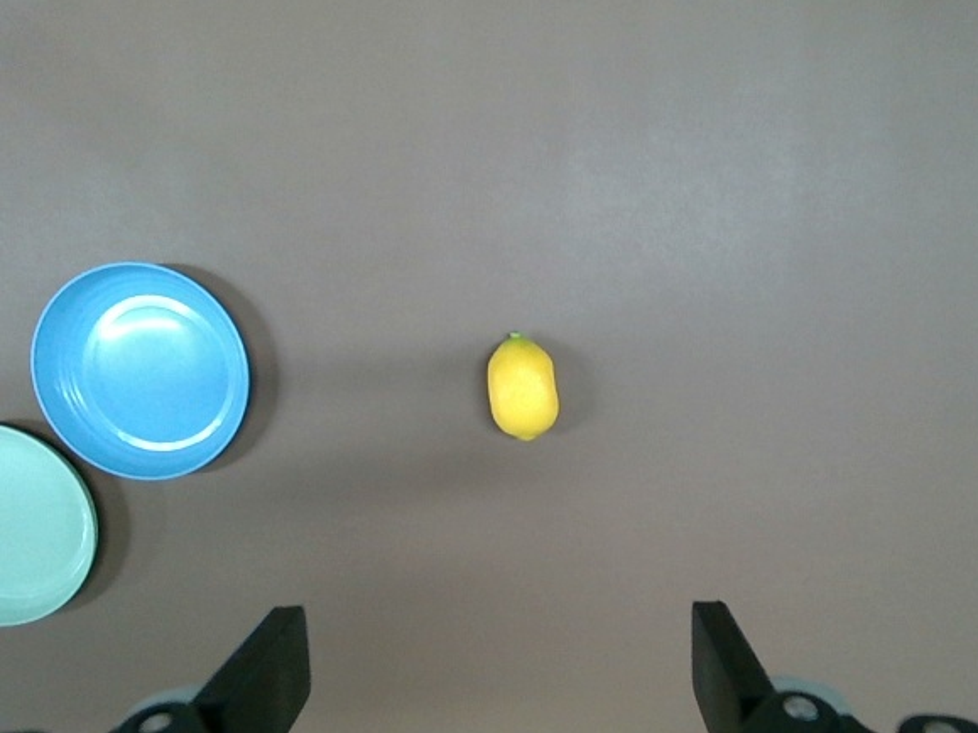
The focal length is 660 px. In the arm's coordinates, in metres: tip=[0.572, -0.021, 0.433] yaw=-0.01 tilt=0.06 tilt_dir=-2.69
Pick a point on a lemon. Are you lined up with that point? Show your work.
Lemon: pixel (524, 396)
Spot straight below the gripper: (551, 379)
Offset right in the picture ≈ -0.022 m
Offset up in the picture ≈ -0.012 m
Picture right, in the arm's axes = (cos(yaw), sin(yaw)) = (cos(-0.01), sin(-0.01)) = (1.000, -0.010)
Picture up, in the arm's axes = (-sin(yaw), cos(yaw)) = (0.010, 1.000)
Move = offset right × picture right + offset up × picture up = -0.022 × (1.000, -0.010) + (-0.012) × (0.010, 1.000) = (-0.022, -0.012) m
New position = tip + move = (0.572, -0.021) + (-0.022, -0.012) = (0.550, -0.033) m
Distance to move = √((-0.022)² + (-0.012)²) = 0.025 m
Lined up (within 0.02 m)? 0.025 ≥ 0.02, so no
